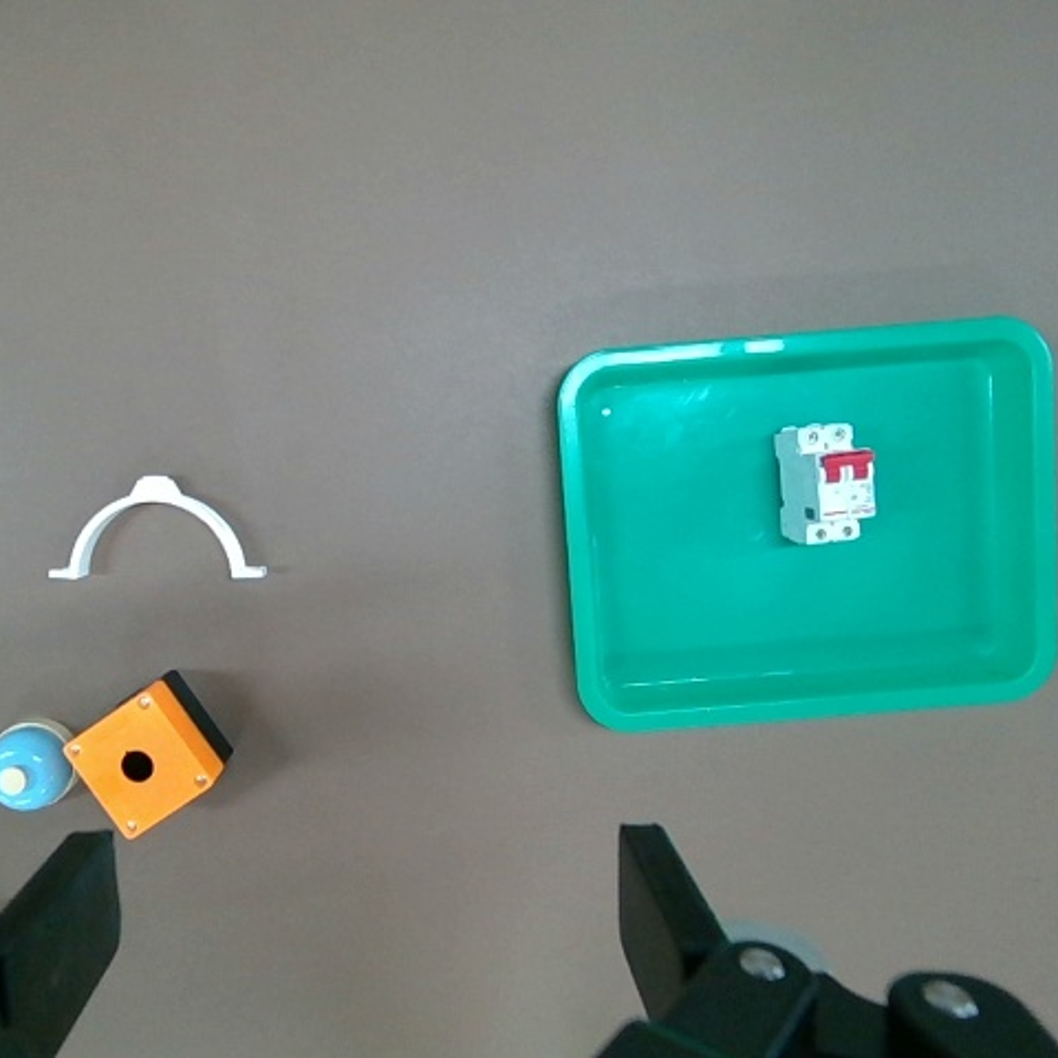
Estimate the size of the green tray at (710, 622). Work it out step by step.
Actual size ≈ 33.4 cm
Opposite edges: (568, 543), (1054, 506)
Apparent size = √((1054 - 568)² + (543 - 506)²) = 487 px
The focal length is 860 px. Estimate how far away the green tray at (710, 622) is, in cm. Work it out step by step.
Distance = focal length · actual size / apparent size = 860 · 33.4 / 487 = 59.0 cm
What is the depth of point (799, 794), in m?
0.627
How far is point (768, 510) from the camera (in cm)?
60.8
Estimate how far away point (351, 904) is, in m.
0.640
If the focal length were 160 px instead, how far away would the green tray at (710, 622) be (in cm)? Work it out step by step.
Distance = focal length · actual size / apparent size = 160 · 33.4 / 487 = 11.0 cm
